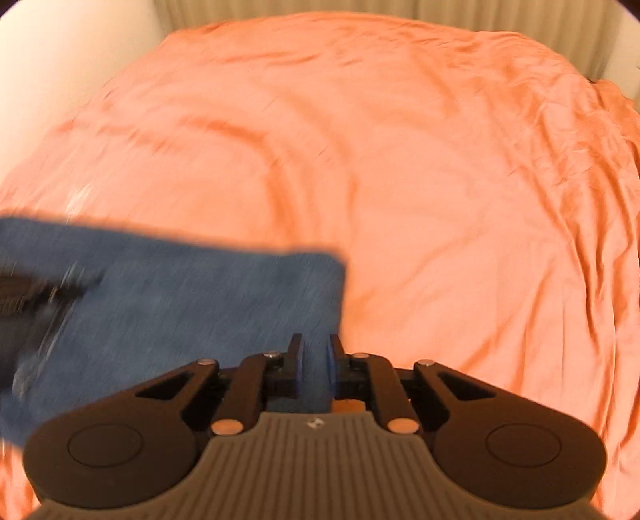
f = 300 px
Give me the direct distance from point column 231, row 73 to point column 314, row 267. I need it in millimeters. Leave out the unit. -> 451
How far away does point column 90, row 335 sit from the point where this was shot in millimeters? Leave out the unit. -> 199
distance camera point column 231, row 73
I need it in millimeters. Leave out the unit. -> 435
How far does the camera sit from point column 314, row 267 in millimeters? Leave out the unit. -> 221
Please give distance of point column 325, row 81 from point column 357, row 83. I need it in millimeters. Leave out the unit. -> 49
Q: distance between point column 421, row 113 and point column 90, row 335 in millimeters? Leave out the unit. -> 441
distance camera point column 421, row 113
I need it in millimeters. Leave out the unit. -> 327
